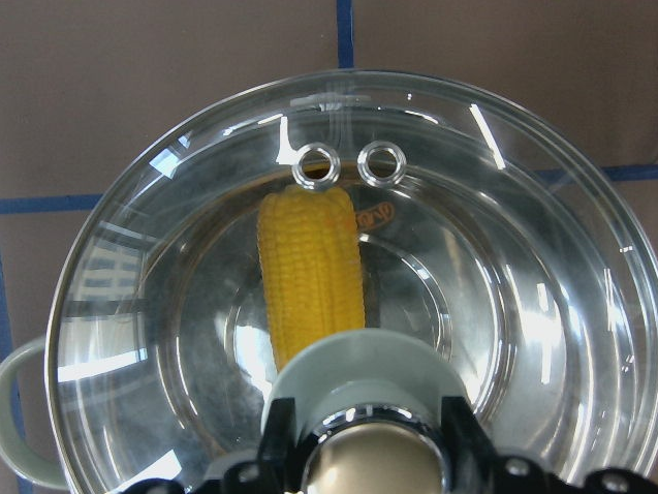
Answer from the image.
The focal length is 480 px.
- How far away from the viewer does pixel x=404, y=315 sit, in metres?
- ~0.292 metres
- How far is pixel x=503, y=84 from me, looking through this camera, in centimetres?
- ~30.5 centimetres
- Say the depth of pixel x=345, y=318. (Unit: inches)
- ~9.1 inches
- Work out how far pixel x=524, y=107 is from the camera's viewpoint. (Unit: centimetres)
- ~30.7 centimetres
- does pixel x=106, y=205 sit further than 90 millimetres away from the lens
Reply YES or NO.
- YES
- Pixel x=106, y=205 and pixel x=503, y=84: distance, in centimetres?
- ~24.9 centimetres
